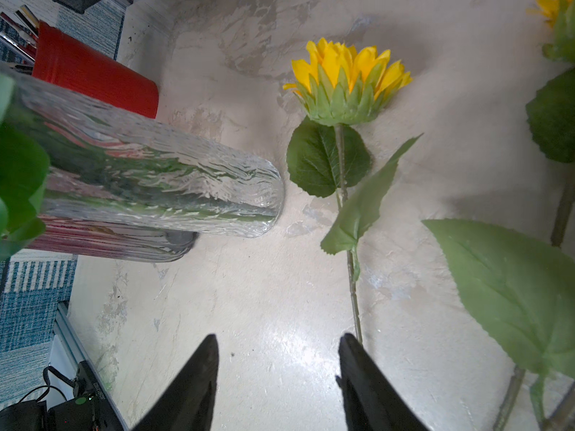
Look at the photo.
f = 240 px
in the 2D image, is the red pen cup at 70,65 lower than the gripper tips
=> no
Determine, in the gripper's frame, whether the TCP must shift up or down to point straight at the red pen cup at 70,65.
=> up
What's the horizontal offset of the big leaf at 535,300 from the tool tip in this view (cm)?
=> 13.0 right
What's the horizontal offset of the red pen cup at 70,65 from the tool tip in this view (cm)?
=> 29.4 left
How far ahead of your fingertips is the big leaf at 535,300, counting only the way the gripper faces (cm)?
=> 3.0
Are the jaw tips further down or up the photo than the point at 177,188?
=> down
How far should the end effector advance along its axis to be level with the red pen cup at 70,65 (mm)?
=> 323
